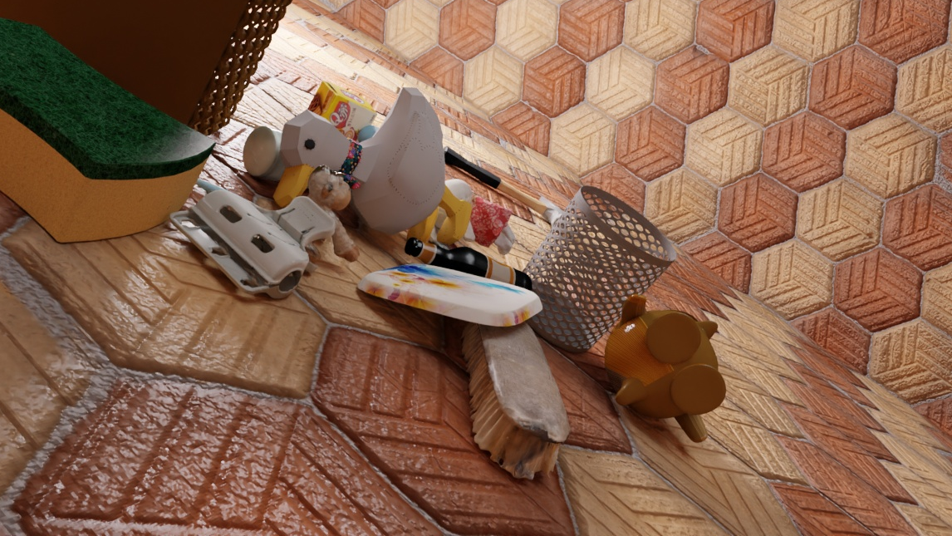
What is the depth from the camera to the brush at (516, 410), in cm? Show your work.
Edges: (509, 327), (527, 479)
Actual span parallel to the image plane ≈ 15.6 cm
Span in the image = √((527 − 509)² + (479 − 327)²) = 153 px
Focal length ≈ 760 px
Depth = focal length × actual span ÷ span in the image = 760 × 15.6 ÷ 153 = 77.5 cm
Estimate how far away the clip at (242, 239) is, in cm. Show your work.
Edges: (198, 180), (307, 269)
Actual span parallel to the image plane ≈ 13.7 cm
Span in the image = √((307 − 198)² + (269 − 180)²) = 141 px
Depth = focal length × actual span ÷ span in the image = 760 × 13.7 ÷ 141 = 73.8 cm
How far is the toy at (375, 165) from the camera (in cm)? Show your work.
Edges: (275, 199), (460, 201)
Actual span parallel to the image plane ≈ 23.9 cm
Span in the image = √((460 − 275)² + (201 − 199)²) = 185 px
Depth = focal length × actual span ÷ span in the image = 760 × 23.9 ÷ 185 = 98.2 cm
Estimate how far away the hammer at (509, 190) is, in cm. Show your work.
Edges: (445, 150), (558, 217)
Actual span parallel to the image plane ≈ 30.5 cm
Span in the image = √((558 − 445)² + (217 − 150)²) = 131 px
Depth = focal length × actual span ÷ span in the image = 760 × 30.5 ÷ 131 = 176.9 cm
